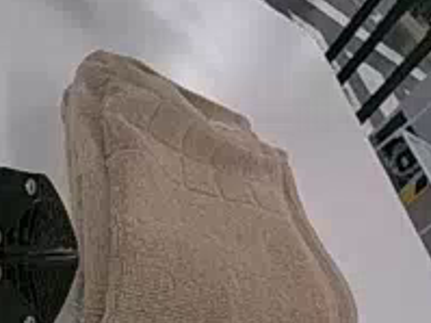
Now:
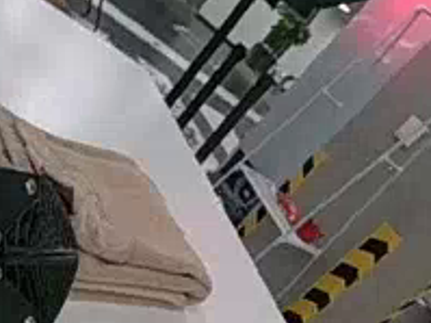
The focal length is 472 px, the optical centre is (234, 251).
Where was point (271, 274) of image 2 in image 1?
[430, 253]
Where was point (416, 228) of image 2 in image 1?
out of view
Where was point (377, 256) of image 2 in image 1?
out of view
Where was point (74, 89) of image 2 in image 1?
[234, 66]
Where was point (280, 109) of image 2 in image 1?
out of view
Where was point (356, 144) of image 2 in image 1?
out of view
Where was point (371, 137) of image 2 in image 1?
out of view
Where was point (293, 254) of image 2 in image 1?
out of view
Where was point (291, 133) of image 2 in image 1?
out of view
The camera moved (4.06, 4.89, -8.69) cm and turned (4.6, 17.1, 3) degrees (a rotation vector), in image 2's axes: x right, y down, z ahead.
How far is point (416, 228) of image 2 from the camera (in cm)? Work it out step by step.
Match in image 1: out of view, so can't triangulate
Estimated depth ≈ 220.8 cm
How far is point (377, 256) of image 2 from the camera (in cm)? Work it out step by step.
Match in image 1: out of view, so can't triangulate
Estimated depth ≈ 221.7 cm
